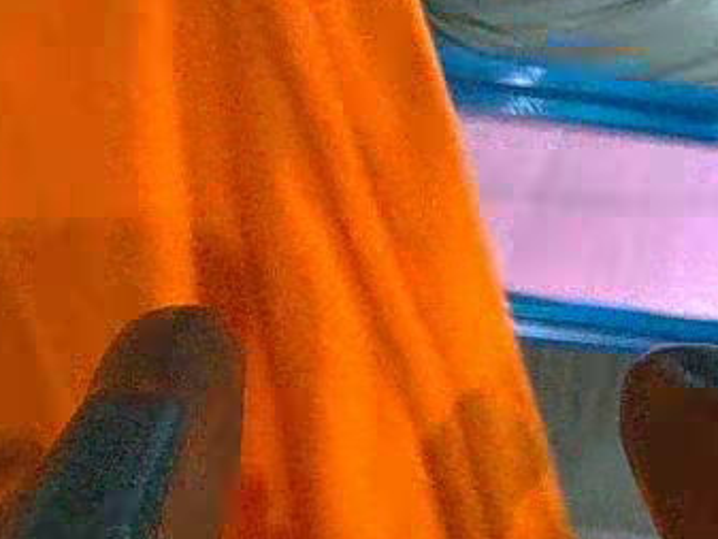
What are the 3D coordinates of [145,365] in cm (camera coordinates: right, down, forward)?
(-2.1, 1.0, 8.5)

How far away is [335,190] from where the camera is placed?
132mm

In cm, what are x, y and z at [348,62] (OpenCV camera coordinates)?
(-0.2, -3.0, 12.7)

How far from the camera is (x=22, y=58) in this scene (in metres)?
0.136

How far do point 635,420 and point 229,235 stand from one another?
6.9 cm

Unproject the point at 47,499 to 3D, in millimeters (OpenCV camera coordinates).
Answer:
(-24, 18, 65)

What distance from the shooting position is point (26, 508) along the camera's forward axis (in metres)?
0.066

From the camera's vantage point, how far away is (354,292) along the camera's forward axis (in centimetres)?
13.8

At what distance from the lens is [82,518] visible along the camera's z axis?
0.063 meters

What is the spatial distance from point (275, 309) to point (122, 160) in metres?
0.033

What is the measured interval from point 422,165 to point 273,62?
2.7 cm

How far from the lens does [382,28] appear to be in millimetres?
125

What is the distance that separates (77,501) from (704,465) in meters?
0.060

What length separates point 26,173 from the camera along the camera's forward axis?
143mm

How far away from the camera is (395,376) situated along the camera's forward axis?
14.4 cm

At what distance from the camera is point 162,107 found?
0.432ft

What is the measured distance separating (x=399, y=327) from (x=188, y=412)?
6.8cm

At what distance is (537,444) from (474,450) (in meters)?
0.012
